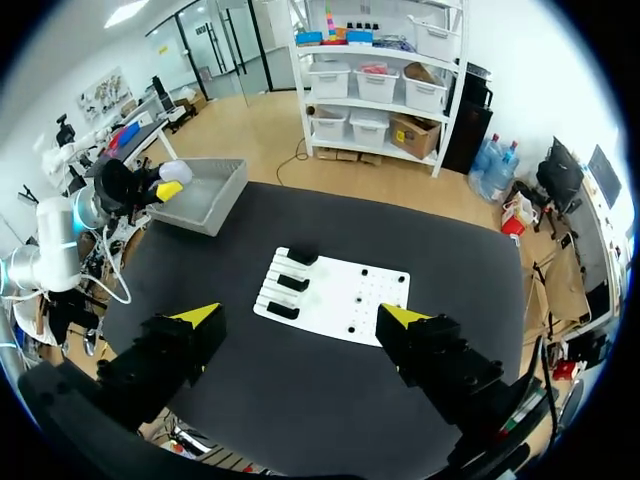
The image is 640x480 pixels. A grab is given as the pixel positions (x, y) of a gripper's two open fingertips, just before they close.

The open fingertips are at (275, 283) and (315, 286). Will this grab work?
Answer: Yes

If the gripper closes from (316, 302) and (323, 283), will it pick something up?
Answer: No

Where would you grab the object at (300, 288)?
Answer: [[291, 295], [298, 276]]

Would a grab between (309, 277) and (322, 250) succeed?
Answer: Yes

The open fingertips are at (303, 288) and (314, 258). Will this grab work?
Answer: No

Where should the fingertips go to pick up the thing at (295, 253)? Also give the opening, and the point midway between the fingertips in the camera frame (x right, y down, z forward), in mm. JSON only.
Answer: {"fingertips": [[284, 259], [323, 261]], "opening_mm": 84, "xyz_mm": [-8, 58, 442]}

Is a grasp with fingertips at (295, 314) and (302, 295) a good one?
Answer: No

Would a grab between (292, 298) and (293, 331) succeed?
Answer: Yes

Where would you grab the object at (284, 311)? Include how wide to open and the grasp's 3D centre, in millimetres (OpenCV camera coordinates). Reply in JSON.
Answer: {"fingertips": [[282, 322], [289, 303]], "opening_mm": 41, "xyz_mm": [-42, 155, 388]}

